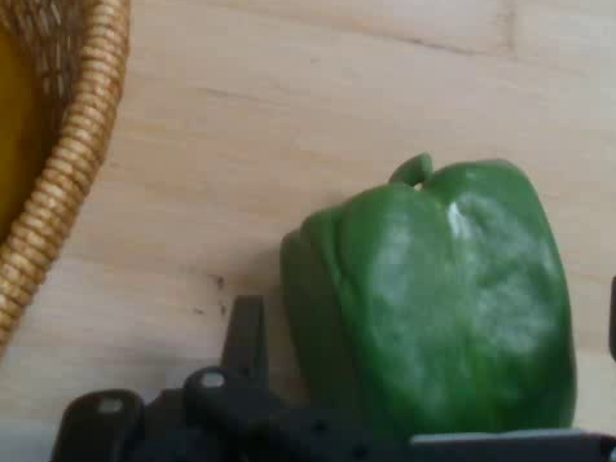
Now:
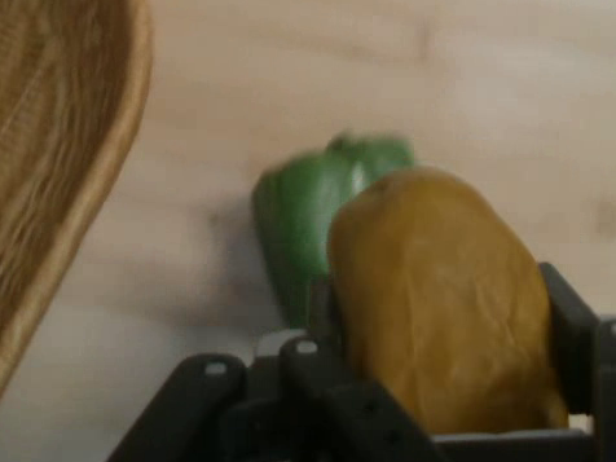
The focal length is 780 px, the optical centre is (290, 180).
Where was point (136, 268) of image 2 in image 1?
[108, 356]
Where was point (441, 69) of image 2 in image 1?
[537, 60]
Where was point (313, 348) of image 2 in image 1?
on the gripper
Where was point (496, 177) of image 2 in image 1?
out of view
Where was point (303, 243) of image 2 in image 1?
[372, 333]
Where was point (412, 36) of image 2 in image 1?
[494, 16]
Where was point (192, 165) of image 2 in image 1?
[190, 200]
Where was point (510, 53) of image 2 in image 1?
out of view
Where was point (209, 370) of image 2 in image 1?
on the gripper
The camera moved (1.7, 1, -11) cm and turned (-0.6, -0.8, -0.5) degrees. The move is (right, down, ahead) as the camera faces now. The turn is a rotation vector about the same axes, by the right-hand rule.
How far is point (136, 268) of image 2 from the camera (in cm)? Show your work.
Match in image 1: (108, 356)
Lens distortion: small
With the camera's turn undone = (108, 356) rotated by (0.6, 0.8, 0.5) degrees = (118, 345)
Shift in y = 345 - 268 = 77 px
Pixels from centre = 345 - 180 = 165 px
Depth = (focal length * move down - pixels from centre * move ahead) / shift = (780 * 1 - 165 * (-11)) / 77 = (780 - (-1815)) / 77 = 2595 / 77 = 33.7 cm
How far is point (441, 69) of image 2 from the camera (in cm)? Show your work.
Match in image 1: (537, 60)
Lens distortion: small
With the camera's turn undone = (537, 60) rotated by (0.6, 0.8, 0.5) degrees = (551, 53)
Shift in x = 551 - 441 = 110 px
Pixels from centre = 551 - 290 = 261 px
Depth = (focal length * move right - pixels from centre * move ahead) / shift = (780 * 1.7 - 261 * (-11)) / 110 = (1326 - (-2871)) / 110 = 4197 / 110 = 38.2 cm
